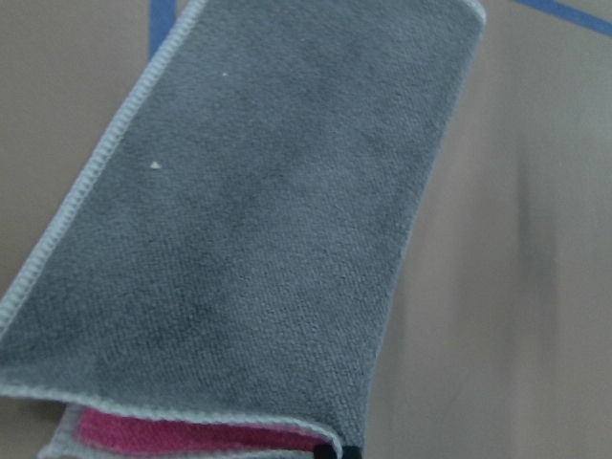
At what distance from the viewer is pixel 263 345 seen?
0.552 feet

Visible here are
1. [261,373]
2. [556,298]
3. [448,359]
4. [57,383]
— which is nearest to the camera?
[57,383]

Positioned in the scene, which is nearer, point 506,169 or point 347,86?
point 347,86

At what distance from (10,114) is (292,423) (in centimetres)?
14.3

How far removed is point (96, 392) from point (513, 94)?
0.263m

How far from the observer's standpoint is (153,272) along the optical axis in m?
0.159

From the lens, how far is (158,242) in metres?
0.161

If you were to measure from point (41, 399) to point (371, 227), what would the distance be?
0.141m

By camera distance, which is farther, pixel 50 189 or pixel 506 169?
pixel 506 169

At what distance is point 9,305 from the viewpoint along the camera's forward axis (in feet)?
0.470

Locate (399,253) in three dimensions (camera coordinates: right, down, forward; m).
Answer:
(0.044, 0.011, 0.209)

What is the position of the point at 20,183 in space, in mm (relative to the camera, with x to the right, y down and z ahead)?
(-95, -16, 147)

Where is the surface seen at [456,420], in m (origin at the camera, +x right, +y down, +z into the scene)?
(0.081, 0.102, 0.239)

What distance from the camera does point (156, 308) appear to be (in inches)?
6.22

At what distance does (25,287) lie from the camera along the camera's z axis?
14.5cm

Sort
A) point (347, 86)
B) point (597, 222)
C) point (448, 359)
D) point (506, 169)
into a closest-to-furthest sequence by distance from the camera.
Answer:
point (347, 86) → point (448, 359) → point (506, 169) → point (597, 222)

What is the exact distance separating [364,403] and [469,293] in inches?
4.08

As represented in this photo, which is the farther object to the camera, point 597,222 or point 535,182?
point 597,222

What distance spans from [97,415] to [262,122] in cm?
12.5

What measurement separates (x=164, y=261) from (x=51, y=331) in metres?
0.042

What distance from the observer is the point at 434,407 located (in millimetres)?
231

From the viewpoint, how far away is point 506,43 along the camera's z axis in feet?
0.854

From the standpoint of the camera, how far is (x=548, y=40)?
10.97 inches
